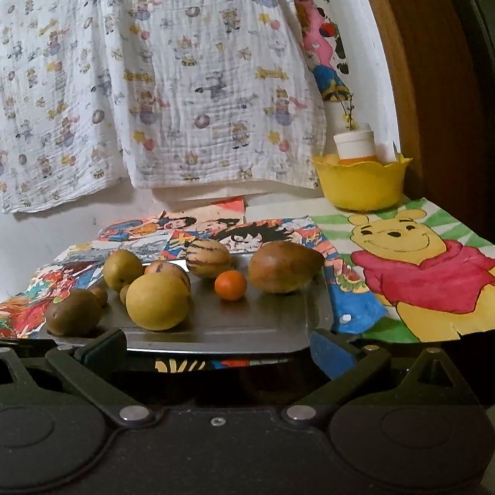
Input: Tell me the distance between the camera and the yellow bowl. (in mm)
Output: 444
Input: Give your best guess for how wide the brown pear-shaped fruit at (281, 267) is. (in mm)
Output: 67
